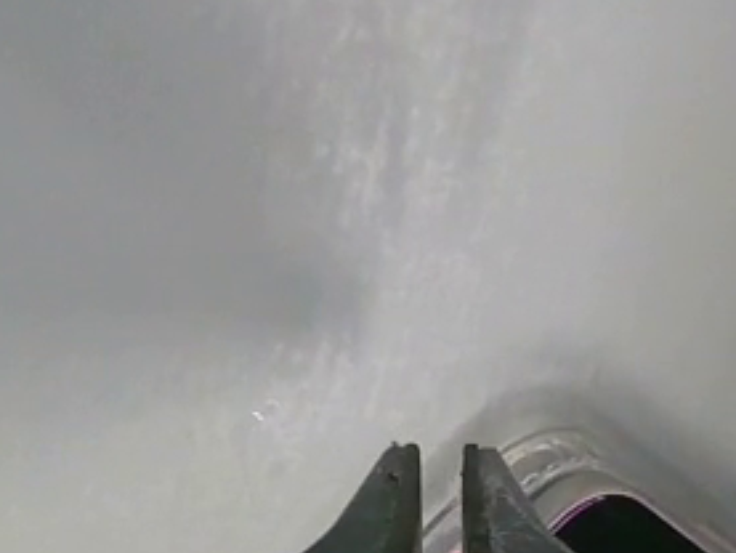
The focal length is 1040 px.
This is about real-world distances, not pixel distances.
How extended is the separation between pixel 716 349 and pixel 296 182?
92mm

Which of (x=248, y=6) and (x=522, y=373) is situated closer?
(x=248, y=6)

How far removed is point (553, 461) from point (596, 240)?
44 mm

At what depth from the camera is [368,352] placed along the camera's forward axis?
169 mm

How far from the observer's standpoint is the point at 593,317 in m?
0.181

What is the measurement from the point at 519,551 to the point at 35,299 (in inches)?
3.23

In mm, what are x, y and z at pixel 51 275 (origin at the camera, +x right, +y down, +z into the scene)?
(-44, 0, 147)

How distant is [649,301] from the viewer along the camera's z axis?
18.3 cm

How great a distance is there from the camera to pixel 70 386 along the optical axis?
155 millimetres

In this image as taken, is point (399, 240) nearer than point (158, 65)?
No

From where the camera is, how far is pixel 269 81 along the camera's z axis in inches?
5.67

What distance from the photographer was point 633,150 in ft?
0.548

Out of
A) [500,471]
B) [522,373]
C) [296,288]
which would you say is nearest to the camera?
[500,471]

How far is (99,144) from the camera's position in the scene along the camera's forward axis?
14.1cm

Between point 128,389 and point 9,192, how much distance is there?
0.035 m

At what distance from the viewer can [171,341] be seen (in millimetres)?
157

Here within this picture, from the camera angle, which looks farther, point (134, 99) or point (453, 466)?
point (453, 466)

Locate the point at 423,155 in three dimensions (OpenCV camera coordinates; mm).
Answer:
(8, -18, 156)

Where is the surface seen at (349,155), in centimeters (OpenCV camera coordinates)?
(-0.3, -1.8, 15.2)

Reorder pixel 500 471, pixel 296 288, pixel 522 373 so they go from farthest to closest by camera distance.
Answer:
pixel 522 373 > pixel 296 288 > pixel 500 471

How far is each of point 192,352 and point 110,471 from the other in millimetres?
24

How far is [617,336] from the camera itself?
0.604 feet

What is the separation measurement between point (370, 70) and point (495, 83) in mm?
20
